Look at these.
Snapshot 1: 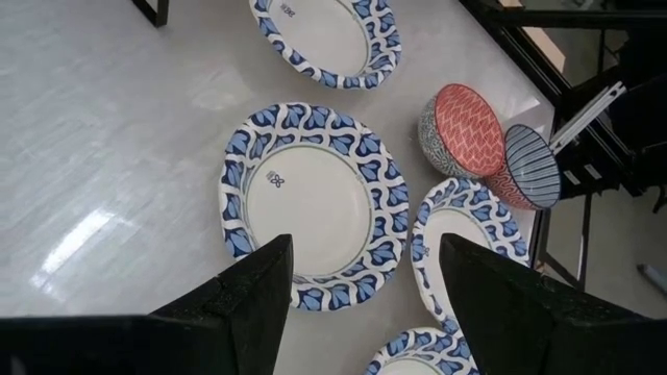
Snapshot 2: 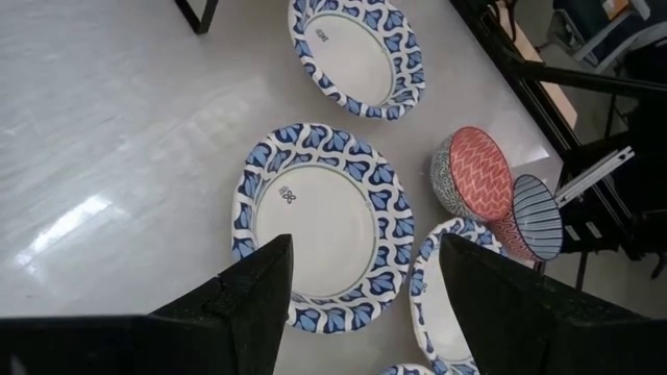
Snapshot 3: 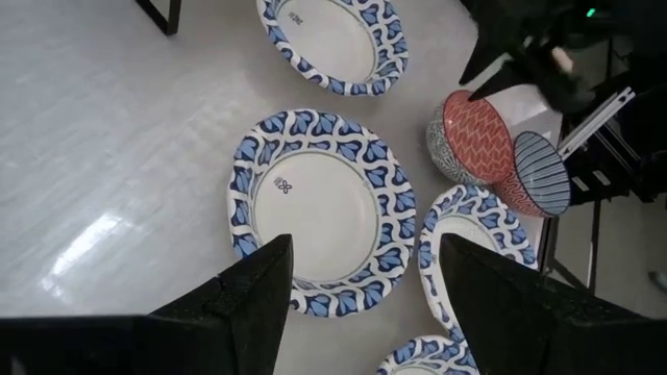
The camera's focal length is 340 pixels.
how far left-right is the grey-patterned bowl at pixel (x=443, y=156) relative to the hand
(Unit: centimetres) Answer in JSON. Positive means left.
{"left_cm": -11.2}
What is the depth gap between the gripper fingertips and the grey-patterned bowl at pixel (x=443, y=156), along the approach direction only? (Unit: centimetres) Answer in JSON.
{"value_cm": 28.3}
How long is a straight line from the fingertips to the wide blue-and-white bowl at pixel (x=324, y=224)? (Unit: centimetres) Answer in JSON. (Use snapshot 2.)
{"value_cm": 23.3}
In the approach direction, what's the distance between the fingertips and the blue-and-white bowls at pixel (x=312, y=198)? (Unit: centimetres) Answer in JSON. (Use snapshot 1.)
{"value_cm": 21.7}
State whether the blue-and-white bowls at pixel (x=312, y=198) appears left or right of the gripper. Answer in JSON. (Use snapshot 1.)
{"value": "left"}
